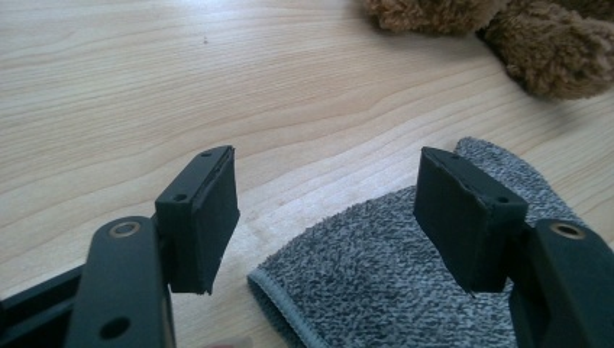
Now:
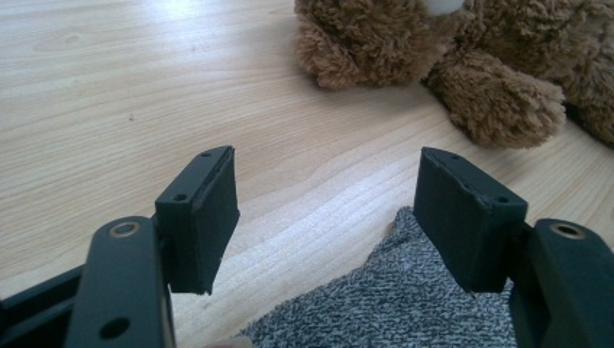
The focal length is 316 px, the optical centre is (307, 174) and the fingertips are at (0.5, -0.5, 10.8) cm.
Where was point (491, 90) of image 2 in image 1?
[557, 37]
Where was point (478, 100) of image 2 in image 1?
[541, 48]
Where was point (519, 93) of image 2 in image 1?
[590, 35]
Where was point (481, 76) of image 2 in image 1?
[546, 24]
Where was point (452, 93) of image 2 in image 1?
[511, 44]
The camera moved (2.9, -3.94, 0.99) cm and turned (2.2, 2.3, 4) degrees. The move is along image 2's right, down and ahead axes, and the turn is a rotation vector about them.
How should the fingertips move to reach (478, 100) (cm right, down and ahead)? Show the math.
Match in image 1: (541, 48)
Lens distortion: small
Without the rotation = (541, 48) rotated by (-2.2, -2.3, -4) degrees = (510, 50)
Parallax in y = 50 − 100 = -50 px
Pixels from centre = 50 − 174 = -124 px
Depth = (focal length × move down − pixels from centre × move ahead) / parallax = (316 × (-3.94) − (-124) × 0.99) / (-50) = (-1245.04 − (-122.76)) / (-50) = -1122.28 / (-50) = 22.4 cm
Right of the camera ≈ 12.3 cm
Down from the camera ≈ -5.3 cm
From the fingertips = (right, down, depth) − fingertips = (12.3, -5.3, 22.4) − (0.5, -0.5, 10.8) = (11.8, -4.8, 11.6) cm
Is that point where the fingertips would close? no
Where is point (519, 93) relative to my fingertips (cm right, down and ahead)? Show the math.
Match in image 1: (590, 35)
Lens distortion: small
Without the rotation = (590, 35) rotated by (-2.2, -2.3, -4) degrees = (554, 36)
Parallax in y = 36 − 93 = -57 px
Pixels from centre = 36 − 174 = -138 px
Depth = (focal length × move down − pixels from centre × move ahead) / parallax = (316 × (-3.94) − (-138) × 0.99) / (-57) = (-1245.04 − (-136.62)) / (-57) = -1108.42 / (-57) = 19.4 cm
Right of the camera ≈ 13.2 cm
Down from the camera ≈ -5.0 cm
From the fingertips = (right, down, depth) − fingertips = (13.2, -5.0, 19.4) − (0.5, -0.5, 10.8) = (12.7, -4.5, 8.6) cm
Is that point where the fingertips would close? no
